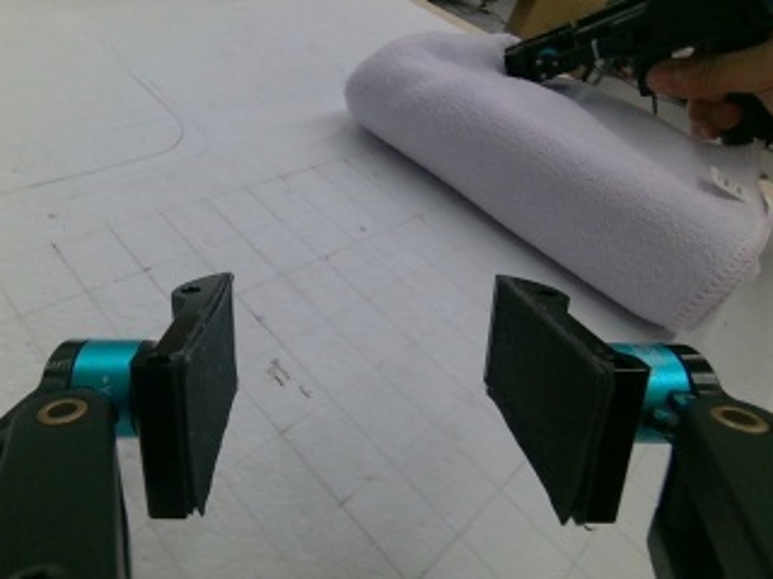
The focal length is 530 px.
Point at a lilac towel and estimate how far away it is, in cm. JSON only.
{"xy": [597, 182], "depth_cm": 20.5}
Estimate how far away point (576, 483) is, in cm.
7.4
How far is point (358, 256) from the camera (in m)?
0.203
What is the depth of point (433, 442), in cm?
15.2
